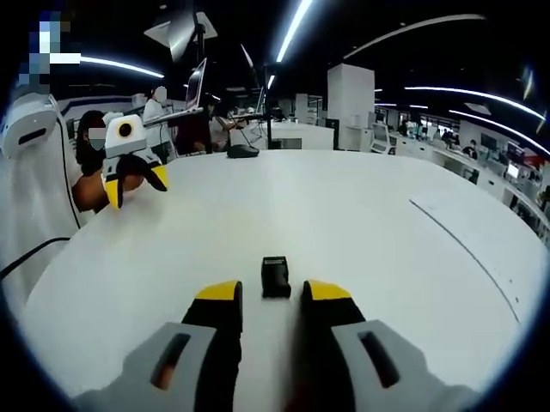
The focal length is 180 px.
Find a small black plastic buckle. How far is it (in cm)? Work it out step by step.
Pixel: (276, 276)
Edge pixels: (261, 277), (288, 277)
Size in the image = 288 - 261 = 27 px
Physical size ≈ 1.9 cm
Distance = focal length × physical size / size in the image = 180 × 1.9 / 27 = 12.7 cm
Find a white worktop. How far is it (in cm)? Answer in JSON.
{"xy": [361, 223], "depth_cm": 20.1}
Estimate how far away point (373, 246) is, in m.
0.162
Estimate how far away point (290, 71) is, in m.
4.650
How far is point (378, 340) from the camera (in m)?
0.044
